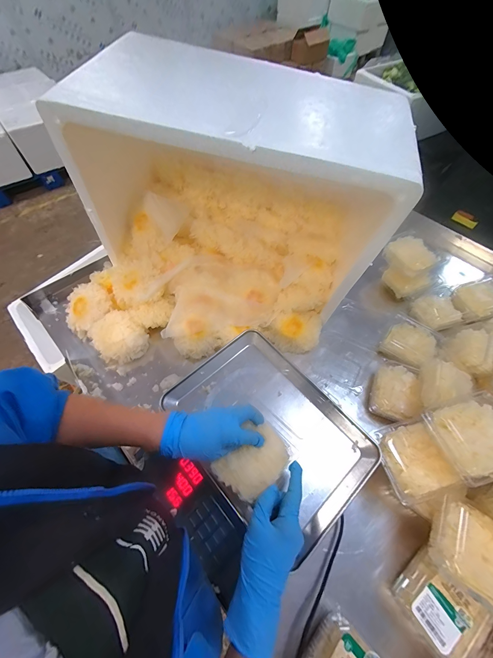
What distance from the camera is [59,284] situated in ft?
2.391

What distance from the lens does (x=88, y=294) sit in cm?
64.6

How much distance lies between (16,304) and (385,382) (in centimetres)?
131.3

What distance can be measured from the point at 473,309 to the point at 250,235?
1.929 ft

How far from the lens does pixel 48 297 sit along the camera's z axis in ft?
2.350

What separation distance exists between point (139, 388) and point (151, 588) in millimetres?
390

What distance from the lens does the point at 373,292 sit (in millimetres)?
774

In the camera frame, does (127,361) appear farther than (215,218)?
No

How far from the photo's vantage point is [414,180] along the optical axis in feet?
1.188

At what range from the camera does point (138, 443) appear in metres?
0.362

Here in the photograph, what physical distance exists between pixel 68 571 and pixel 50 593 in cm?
1.5

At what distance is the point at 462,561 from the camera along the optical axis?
1.222ft

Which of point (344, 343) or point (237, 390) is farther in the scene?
point (344, 343)

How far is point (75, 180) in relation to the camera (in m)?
0.488

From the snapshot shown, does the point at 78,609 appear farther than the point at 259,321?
No

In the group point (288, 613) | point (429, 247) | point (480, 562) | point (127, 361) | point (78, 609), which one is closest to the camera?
point (78, 609)

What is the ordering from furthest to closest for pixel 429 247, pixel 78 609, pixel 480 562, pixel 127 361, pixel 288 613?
pixel 429 247 > pixel 127 361 > pixel 288 613 > pixel 480 562 > pixel 78 609

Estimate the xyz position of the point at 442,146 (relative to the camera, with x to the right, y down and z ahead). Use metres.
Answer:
(1.101, -1.027, 1.506)

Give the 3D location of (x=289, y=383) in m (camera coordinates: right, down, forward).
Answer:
(0.081, 0.104, 0.507)

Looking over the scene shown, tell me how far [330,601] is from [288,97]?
2.721 feet

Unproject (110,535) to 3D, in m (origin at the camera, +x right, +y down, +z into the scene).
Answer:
(-0.131, 0.199, 0.258)

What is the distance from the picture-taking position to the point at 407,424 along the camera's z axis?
0.480 meters

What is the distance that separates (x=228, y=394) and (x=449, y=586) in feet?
1.434
